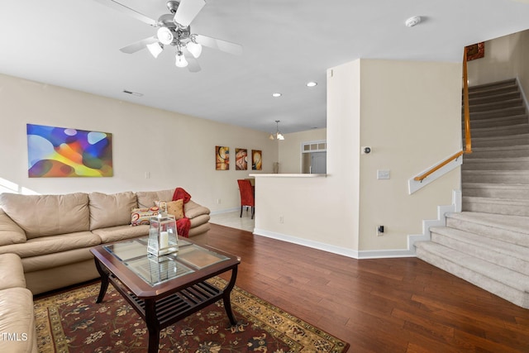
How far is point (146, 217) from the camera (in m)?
2.887
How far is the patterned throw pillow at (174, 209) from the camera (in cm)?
317.6
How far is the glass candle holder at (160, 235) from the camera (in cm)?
180.9
